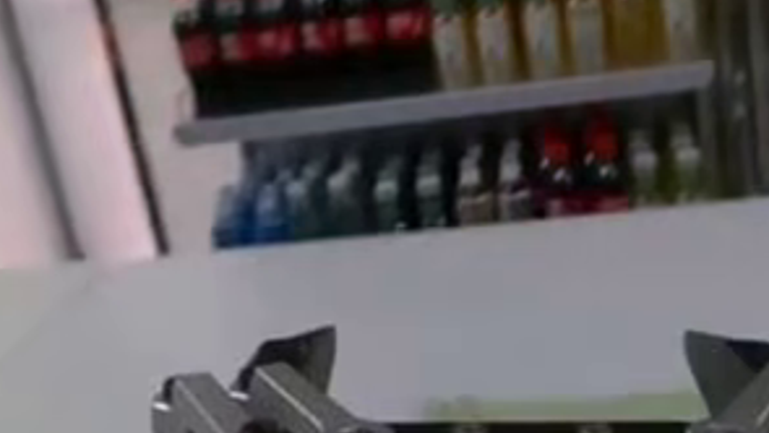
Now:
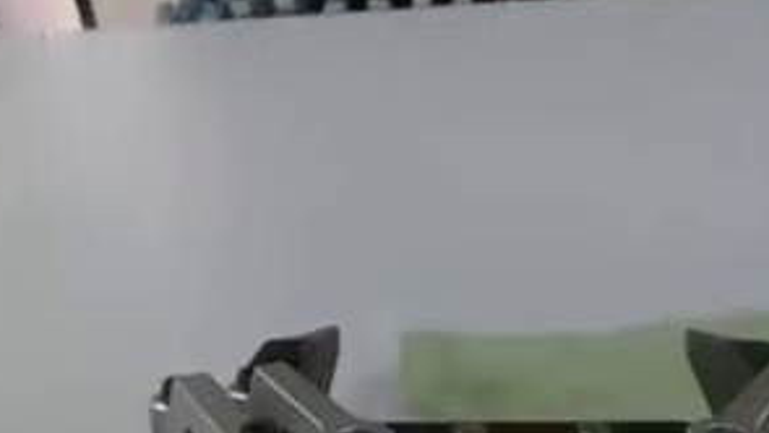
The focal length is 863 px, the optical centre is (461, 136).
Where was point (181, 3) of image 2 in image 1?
[240, 184]
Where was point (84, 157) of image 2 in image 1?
[137, 408]
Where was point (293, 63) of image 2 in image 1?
[337, 294]
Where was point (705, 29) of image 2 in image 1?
[737, 248]
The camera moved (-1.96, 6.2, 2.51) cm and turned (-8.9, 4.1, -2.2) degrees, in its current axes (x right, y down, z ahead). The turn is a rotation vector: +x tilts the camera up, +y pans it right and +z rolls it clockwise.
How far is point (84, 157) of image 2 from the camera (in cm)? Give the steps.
Match in image 1: (137, 408)
Lens distortion: small
Without the rotation = (137, 408) rotated by (8.9, -4.1, 2.2) degrees = (70, 259)
Shift in y = 259 - 157 = 102 px
Pixels from centre = 259 - 136 = 123 px
Depth = (focal length · move down - pixels from centre · move ahead) / shift = (863 · 6.2 - 123 · 2.51) / 102 = (5350.6 - 308.73) / 102 = 5041.87 / 102 = 49.4 cm
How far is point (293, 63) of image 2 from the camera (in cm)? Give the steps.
Match in image 1: (337, 294)
Lens distortion: small
Without the rotation = (337, 294) rotated by (8.9, -4.1, 2.2) degrees = (272, 153)
Shift in y = 153 - 63 = 90 px
Pixels from centre = 153 - 136 = 17 px
Depth = (focal length · move down - pixels from centre · move ahead) / shift = (863 · 6.2 - 17 · 2.51) / 90 = (5350.6 - 42.67) / 90 = 5307.93 / 90 = 59.0 cm
